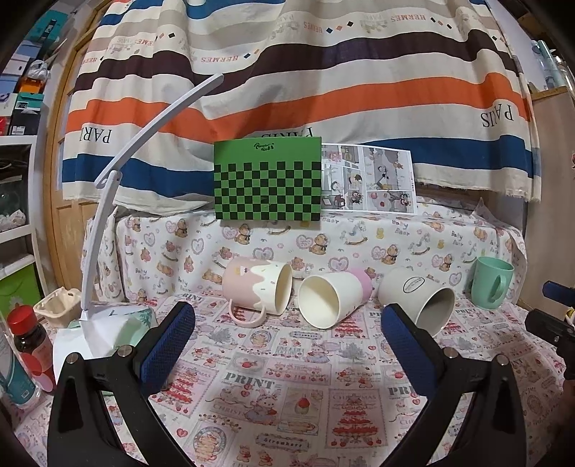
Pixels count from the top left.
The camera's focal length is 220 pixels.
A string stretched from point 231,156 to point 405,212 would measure 0.370 metres.
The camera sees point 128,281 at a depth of 0.419 metres.
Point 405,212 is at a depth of 0.432 metres.
